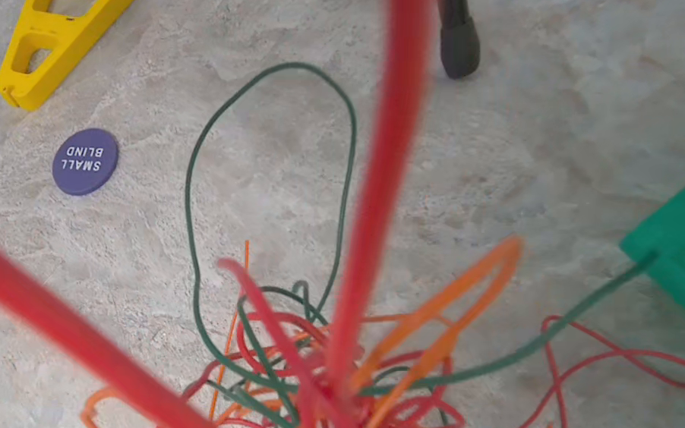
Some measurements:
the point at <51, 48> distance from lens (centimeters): 37.6
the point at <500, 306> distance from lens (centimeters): 27.6
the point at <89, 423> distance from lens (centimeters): 23.8
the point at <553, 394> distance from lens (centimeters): 25.7
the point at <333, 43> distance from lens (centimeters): 36.0
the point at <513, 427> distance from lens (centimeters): 25.0
